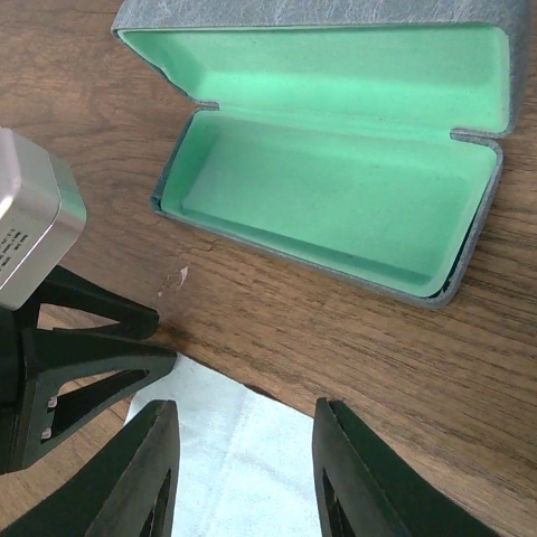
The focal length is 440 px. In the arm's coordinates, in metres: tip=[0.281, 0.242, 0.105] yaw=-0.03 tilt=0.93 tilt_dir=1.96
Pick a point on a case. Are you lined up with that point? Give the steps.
Case: pixel (338, 150)
Spot straight below the gripper: (359, 434)
Error right in the picture ~ 0.004 m
Error up in the picture ~ 0.128 m
Picture right, in the arm's axes = (cos(yaw), sin(yaw)) = (cos(-0.03), sin(-0.03)) = (1.000, -0.030)
Picture up, in the arm's axes = (-sin(yaw), cos(yaw)) = (0.030, 1.000)
Move = error right * picture right + error up * picture up = 0.004 * (1.000, -0.030) + 0.128 * (0.030, 1.000) = (0.008, 0.128) m
New position = tip + move = (0.281, 0.242) + (0.008, 0.128) = (0.289, 0.370) m
Distance to move = sqrt(0.008**2 + 0.128**2) = 0.128 m
Lined up (within 0.02 m)? 0.128 >= 0.02, so no
